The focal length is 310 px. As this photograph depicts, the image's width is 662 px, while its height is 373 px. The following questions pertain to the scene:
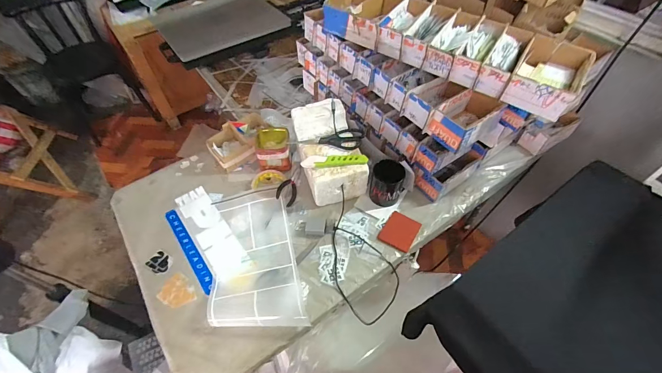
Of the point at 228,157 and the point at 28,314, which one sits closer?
the point at 228,157

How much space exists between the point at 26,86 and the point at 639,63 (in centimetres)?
310.3

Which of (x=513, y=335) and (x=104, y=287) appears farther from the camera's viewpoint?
(x=104, y=287)

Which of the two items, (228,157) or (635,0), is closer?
(228,157)

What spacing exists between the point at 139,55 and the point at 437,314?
1.940 meters

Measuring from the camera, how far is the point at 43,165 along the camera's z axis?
1.640 m

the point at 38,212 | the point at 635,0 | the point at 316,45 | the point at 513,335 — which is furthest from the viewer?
the point at 38,212

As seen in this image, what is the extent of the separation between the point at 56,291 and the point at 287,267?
2.309ft

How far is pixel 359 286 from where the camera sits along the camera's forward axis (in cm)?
69.8

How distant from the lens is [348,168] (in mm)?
762

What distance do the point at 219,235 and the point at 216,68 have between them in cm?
82.4

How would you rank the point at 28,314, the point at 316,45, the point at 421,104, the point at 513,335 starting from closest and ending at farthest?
the point at 513,335, the point at 421,104, the point at 316,45, the point at 28,314

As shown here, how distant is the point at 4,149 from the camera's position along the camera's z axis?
1854 millimetres

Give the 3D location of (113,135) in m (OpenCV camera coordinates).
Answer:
(-1.477, -0.348, 2.135)

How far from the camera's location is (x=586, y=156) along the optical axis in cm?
103.3

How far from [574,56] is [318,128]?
62.4cm

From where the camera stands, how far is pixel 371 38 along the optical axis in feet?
2.633

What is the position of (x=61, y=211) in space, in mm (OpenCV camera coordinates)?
(-1444, 132, 1684)

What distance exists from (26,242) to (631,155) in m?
2.668

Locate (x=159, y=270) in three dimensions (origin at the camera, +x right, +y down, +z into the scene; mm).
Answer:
(-393, 192, 722)

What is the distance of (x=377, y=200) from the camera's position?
809 mm

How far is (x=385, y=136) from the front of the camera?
862 millimetres

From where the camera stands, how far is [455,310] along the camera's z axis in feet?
1.830
